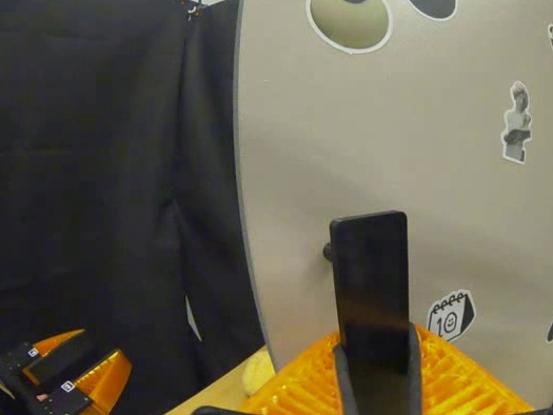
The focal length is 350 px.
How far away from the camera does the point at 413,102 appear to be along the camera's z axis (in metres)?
0.137

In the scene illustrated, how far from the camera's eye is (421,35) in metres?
0.134

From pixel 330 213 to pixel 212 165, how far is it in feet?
1.746

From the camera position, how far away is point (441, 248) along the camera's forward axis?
14.5 cm

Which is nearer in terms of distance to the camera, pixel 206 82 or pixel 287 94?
pixel 287 94

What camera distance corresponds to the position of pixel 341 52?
0.419 ft

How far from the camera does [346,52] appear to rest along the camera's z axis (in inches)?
5.04

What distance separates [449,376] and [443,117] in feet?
0.426

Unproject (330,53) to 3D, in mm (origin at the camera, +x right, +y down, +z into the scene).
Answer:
(19, -73, 126)

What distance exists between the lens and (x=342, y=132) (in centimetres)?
13.1

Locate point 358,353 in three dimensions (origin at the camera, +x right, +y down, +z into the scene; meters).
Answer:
(0.029, 0.066, 0.120)

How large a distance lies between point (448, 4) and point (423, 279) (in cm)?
16.9

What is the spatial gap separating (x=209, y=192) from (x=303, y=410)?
580mm

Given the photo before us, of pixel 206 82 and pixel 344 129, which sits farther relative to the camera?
pixel 206 82

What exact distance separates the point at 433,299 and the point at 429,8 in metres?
0.173

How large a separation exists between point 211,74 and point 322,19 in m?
0.577

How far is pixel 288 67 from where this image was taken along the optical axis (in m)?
0.123

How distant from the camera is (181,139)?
25.46 inches

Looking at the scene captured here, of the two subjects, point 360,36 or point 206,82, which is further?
point 206,82

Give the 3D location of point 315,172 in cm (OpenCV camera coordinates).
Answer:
(1.5, -1.5, 12.8)

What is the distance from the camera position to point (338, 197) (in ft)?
0.432
